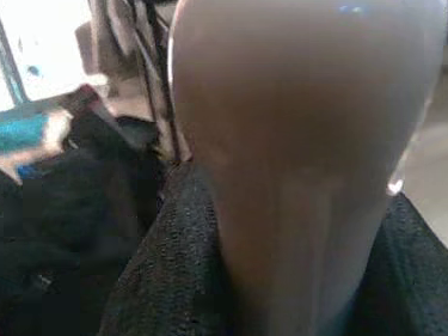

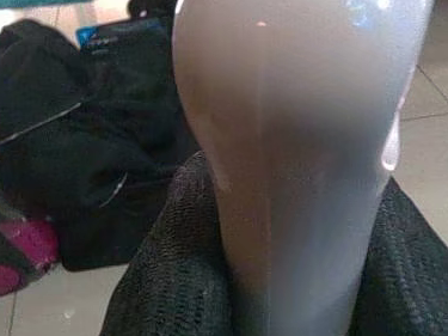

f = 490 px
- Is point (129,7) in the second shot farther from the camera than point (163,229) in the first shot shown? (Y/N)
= Y
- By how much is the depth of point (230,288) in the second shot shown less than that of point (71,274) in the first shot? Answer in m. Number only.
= 0.897
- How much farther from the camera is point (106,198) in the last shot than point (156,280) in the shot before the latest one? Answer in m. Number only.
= 0.697
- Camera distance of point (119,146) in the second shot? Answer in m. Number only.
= 0.772
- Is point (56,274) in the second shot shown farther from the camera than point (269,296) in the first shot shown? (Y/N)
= Y
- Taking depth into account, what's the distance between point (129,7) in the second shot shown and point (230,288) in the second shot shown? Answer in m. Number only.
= 1.153
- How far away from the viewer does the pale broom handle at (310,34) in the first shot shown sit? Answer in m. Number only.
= 0.055
